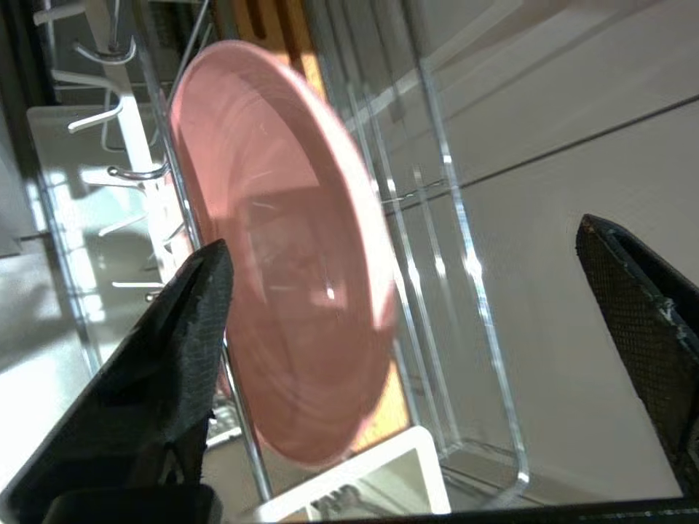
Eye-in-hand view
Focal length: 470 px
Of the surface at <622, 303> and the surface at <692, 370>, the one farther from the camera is the surface at <622, 303>.
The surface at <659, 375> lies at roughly 81 millimeters from the camera.
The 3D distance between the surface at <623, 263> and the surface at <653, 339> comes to 16 millimeters.
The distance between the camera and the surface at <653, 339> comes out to 81 millimeters.
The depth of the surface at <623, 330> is 93 millimeters.
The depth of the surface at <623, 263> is 90 millimeters.
